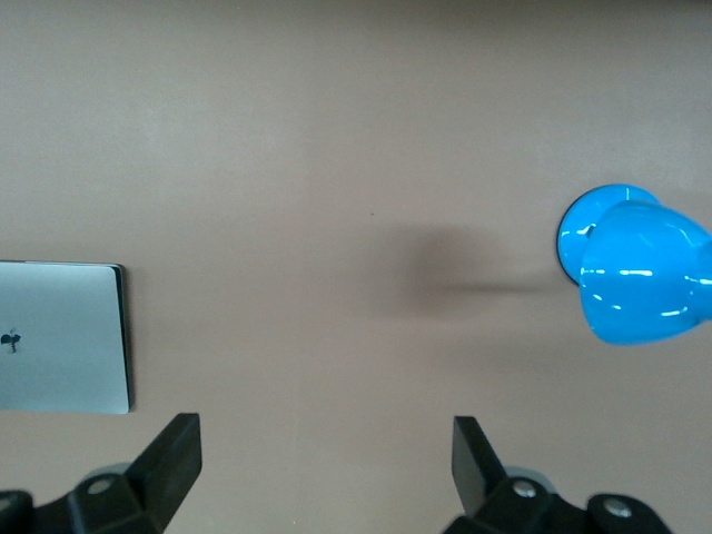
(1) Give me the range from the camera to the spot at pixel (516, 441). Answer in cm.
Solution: The camera is 60.7 centimeters from the spot at pixel (516, 441).
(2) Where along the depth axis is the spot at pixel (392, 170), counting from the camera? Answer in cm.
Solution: 54.8 centimeters from the camera.
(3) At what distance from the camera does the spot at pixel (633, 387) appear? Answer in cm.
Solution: It's about 59.3 centimeters away.
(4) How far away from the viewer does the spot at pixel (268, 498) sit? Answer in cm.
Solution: Its depth is about 62.4 centimeters.
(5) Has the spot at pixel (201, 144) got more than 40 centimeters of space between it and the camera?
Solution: Yes
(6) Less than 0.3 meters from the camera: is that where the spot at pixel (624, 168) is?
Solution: No
